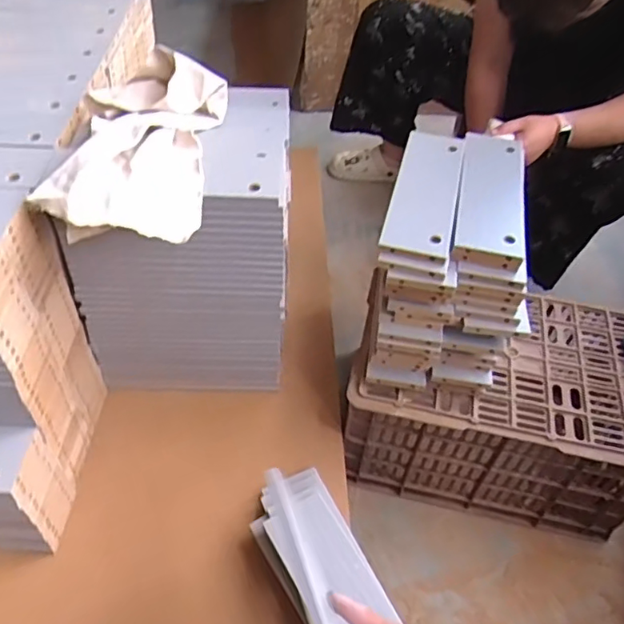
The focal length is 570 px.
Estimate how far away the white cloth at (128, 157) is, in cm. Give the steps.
Edges: (27, 196), (203, 194)
True span ≈ 21.0 cm
Span in the image = √((203 − 27)² + (196 − 194)²) = 176 px
Depth = focal length × true span / span in the image = 570 × 21.0 / 176 = 68.0 cm
